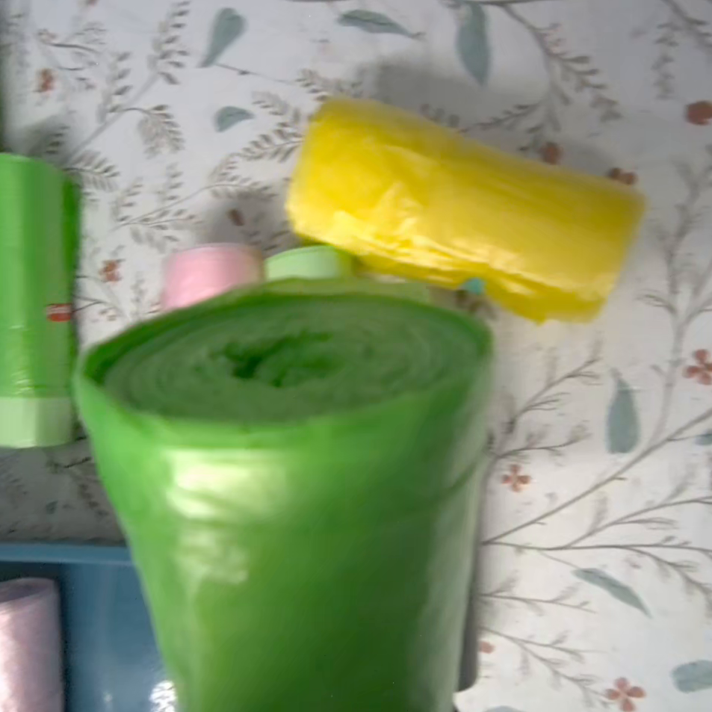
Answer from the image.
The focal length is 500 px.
Picture the camera frozen in place: which way must the pink roll seen at (x=5, y=617) move to reach the horizontal centre of the image?
A) right B) left
A
Against the yellow roll seen at (x=444, y=210), is the pink roll seen at (x=5, y=617) positioned right or left in this shot?
A) left B) right
A
To get to the green roll seen at (x=25, y=191), does the pink roll seen at (x=5, y=617) need to travel up or down in the frame?
A) up B) down
A
Is the yellow roll seen at (x=444, y=210) to the right of the green roll seen at (x=25, y=191) or to the left of it, in the image?
A) left B) right
B
Take the yellow roll seen at (x=444, y=210) as the reference point: in the frame, is the pink roll seen at (x=5, y=617) up or down from it?
A) down B) up
A
